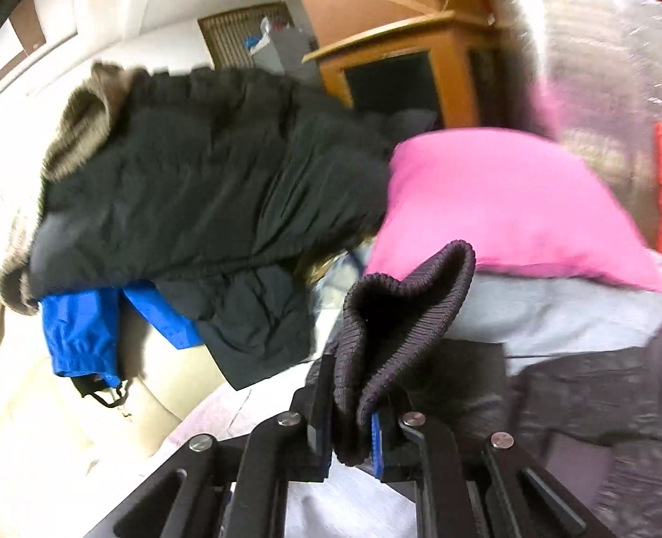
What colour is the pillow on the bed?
The pillow is bright pink.
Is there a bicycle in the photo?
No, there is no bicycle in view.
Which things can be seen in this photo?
Jackets, a pillow, wooden furniture, a gripper and dark ribbed fabric.
Estimate the camera's range to point (428, 213). Round it.
I'd say 0.28 meters.
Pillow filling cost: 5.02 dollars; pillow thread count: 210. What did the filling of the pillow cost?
The pillow's filling cost 5.02 dollars.
What depth does the camera see the pink cushion at (506, 209) at? Round it.
0.25 meters.
